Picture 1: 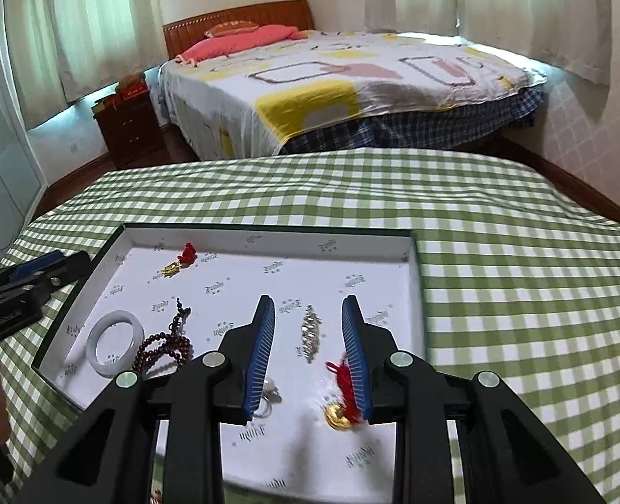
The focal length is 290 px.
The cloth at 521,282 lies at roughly 224 millimeters from the camera.
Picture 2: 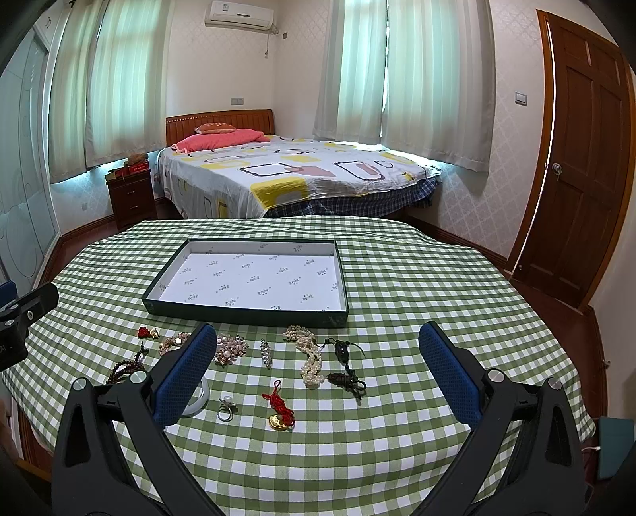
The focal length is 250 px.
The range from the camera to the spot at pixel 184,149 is 1830 millimeters.
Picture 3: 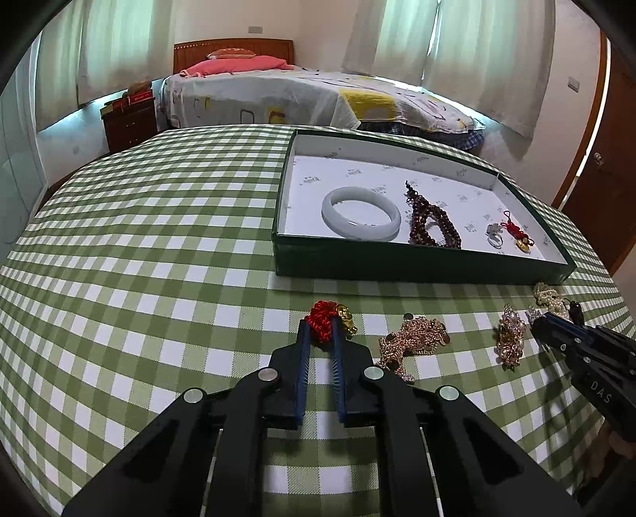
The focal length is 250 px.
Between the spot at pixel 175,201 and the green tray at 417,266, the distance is 221 millimeters.
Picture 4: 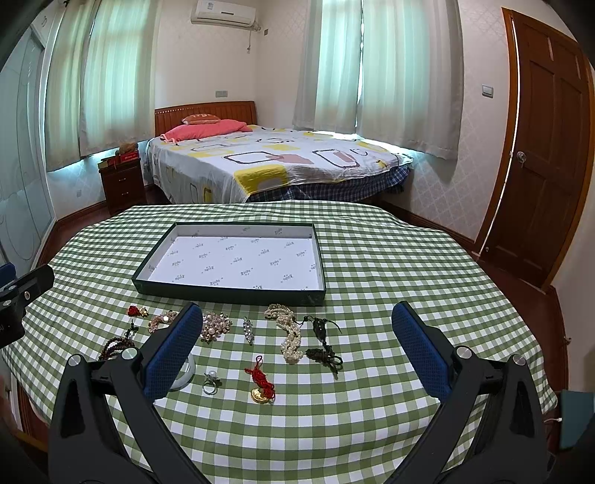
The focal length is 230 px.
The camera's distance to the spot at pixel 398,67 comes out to 1247 millimeters.
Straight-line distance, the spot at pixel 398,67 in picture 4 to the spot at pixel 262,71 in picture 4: 1917 millimeters.
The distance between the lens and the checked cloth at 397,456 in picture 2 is 182 millimeters.
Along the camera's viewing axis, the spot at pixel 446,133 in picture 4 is 1233 millimeters out.
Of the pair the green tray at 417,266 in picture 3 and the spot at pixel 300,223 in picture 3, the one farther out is the spot at pixel 300,223 in picture 3.
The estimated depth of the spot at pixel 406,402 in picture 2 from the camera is 241 millimeters.
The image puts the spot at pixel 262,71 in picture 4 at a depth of 2404 millimeters.
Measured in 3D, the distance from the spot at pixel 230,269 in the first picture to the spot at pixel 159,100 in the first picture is 2307 millimeters.
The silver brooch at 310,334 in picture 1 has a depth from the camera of 221 millimeters.
